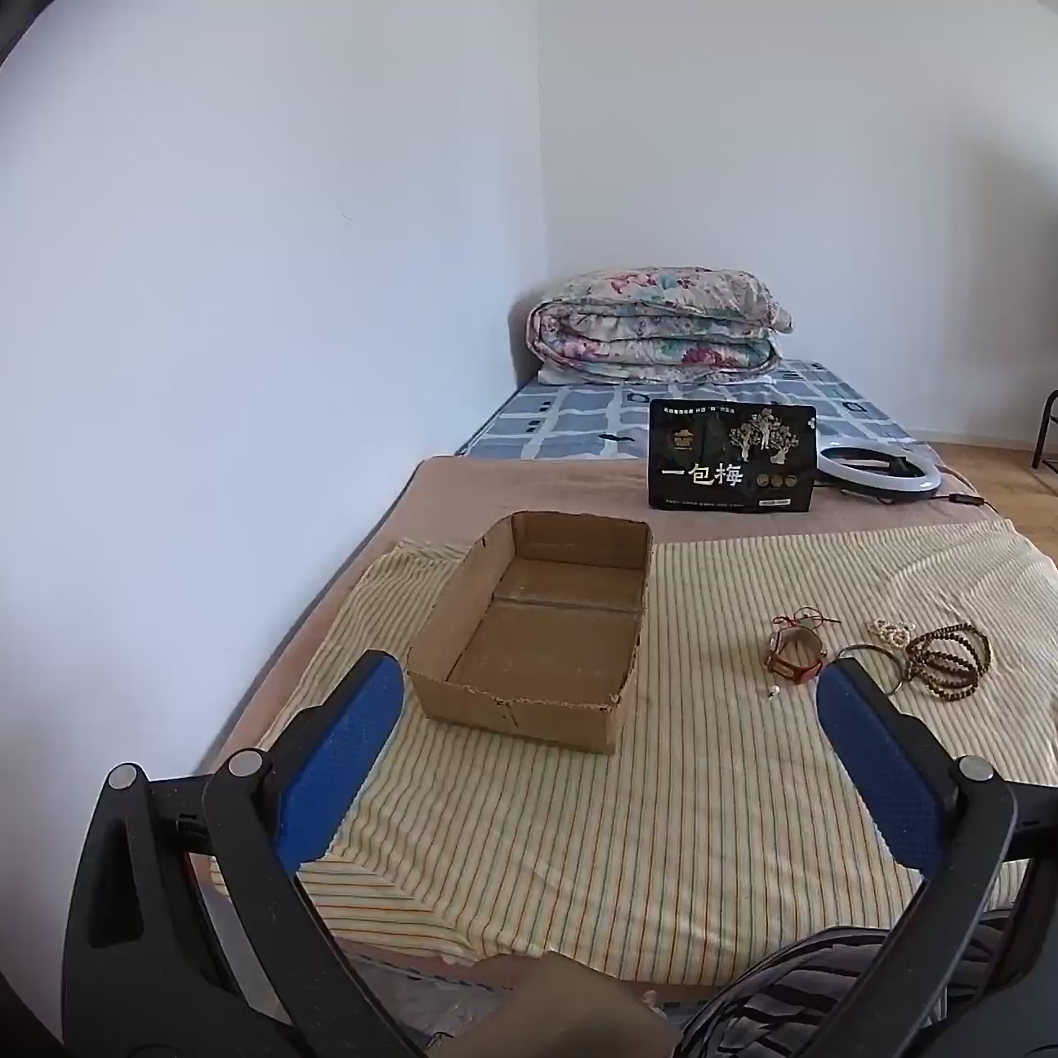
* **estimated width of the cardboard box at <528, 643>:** 19 cm
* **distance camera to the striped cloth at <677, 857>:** 28 cm
